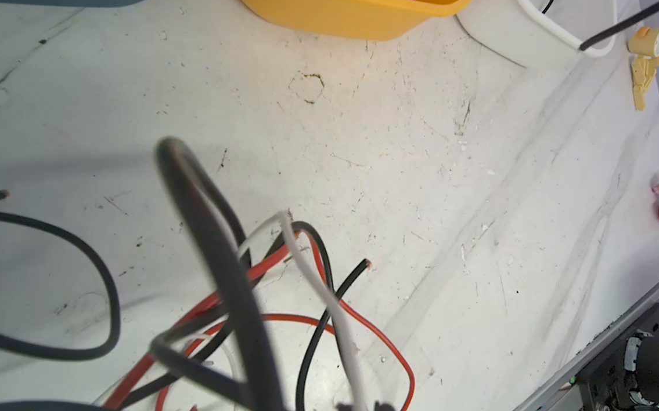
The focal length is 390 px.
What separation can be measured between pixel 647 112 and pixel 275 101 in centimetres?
52.7

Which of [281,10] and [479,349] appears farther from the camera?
[479,349]

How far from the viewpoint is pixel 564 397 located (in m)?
0.35

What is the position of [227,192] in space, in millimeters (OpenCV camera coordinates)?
(-55, -7, 224)

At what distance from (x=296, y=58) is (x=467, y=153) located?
156 millimetres

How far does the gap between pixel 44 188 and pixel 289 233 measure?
0.368 feet

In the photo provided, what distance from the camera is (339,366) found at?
0.793 ft

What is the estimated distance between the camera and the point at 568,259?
366 mm

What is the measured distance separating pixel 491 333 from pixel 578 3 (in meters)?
0.31

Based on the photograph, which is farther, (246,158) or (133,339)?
(246,158)

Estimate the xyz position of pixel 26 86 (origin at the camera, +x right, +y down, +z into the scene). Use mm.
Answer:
(-133, -50, 190)

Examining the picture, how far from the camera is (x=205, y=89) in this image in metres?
0.23

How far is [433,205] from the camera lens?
29.2 cm

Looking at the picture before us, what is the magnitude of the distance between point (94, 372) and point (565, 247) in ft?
1.26

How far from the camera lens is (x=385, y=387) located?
0.840 ft

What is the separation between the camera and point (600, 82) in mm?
434

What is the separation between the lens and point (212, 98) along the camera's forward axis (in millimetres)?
226

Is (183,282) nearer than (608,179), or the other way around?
(183,282)

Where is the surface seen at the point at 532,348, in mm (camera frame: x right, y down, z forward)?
(179, 118, 328)

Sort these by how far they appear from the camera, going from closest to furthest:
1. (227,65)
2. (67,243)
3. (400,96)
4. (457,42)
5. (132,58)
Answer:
(67,243)
(132,58)
(227,65)
(400,96)
(457,42)

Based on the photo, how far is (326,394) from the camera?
9.27 inches

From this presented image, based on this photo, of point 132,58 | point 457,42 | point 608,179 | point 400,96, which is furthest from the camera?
point 608,179

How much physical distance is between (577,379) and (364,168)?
0.971 feet
